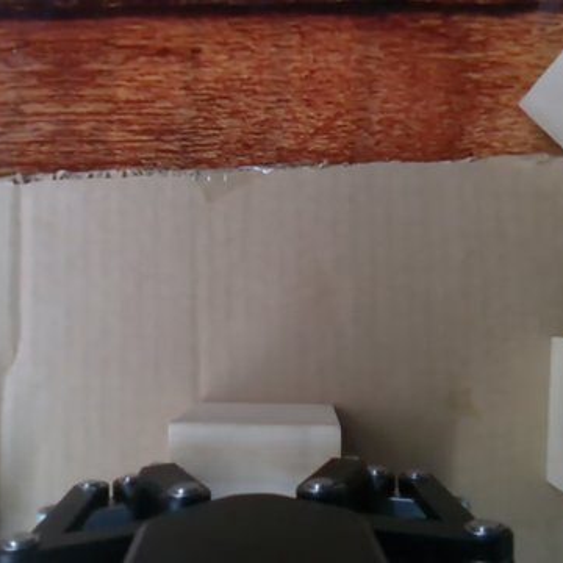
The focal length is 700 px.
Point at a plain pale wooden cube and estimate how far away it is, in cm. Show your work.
Pixel: (249, 446)
Opposite edges: (169, 450), (340, 450)
Span in the image = 340 - 169 = 171 px
Actual span ≈ 5.9 cm
Depth = focal length · actual span / span in the image = 700 · 5.9 / 171 = 24.2 cm
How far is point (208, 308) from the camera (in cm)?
31.0
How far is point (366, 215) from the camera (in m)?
0.311
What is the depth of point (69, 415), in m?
0.308
